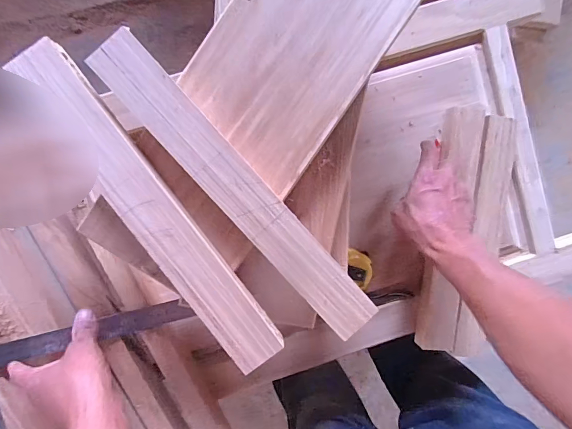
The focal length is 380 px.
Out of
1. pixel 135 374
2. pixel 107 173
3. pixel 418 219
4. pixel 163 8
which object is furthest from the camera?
pixel 163 8

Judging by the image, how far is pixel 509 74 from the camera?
1.831 feet

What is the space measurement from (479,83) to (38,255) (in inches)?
25.77

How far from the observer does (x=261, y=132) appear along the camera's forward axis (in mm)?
375

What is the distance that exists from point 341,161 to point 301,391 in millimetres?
622

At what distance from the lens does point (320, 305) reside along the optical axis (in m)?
0.37

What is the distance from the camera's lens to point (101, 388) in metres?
0.37

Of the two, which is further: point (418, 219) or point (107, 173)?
point (418, 219)

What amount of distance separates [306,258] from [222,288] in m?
0.09

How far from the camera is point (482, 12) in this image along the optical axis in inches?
21.83

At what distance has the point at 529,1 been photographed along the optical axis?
558 mm

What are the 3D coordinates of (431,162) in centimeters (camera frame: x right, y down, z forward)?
(18.1, -6.5, 47.4)

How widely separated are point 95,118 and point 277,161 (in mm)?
169

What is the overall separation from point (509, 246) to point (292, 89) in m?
0.45

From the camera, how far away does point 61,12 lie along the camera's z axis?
1.05m

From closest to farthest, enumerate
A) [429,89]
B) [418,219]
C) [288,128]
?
[288,128], [418,219], [429,89]

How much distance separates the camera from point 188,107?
0.35m

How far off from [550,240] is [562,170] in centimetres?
98.1

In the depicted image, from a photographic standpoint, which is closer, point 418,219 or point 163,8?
point 418,219

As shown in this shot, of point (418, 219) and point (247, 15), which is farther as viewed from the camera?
point (418, 219)

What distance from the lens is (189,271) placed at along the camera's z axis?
0.36 metres

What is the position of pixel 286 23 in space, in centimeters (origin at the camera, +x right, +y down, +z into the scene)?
(0.0, -18.6, 37.0)

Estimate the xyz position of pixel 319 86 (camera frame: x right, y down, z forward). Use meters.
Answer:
(0.033, -0.127, 0.377)
